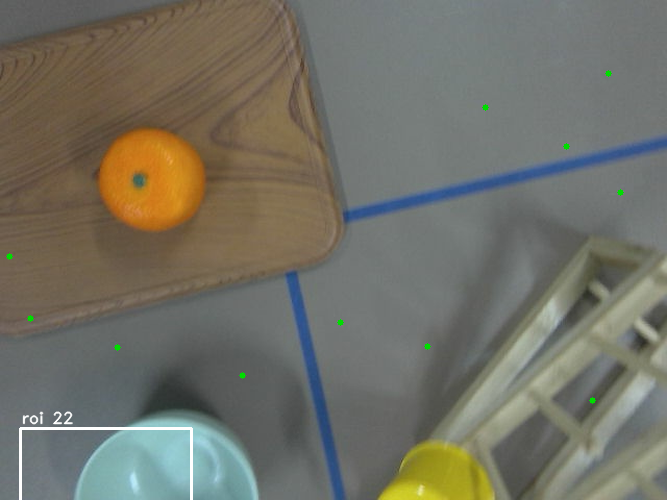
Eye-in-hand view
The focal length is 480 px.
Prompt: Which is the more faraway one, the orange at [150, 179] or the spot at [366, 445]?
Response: the spot at [366, 445]

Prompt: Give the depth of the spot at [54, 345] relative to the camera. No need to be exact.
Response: 40cm

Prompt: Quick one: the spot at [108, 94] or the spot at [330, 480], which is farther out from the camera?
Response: the spot at [330, 480]

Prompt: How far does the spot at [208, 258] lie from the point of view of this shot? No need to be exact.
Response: 38cm

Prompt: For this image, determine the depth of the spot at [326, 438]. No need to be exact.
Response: 42cm

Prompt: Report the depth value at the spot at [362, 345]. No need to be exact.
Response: 41cm

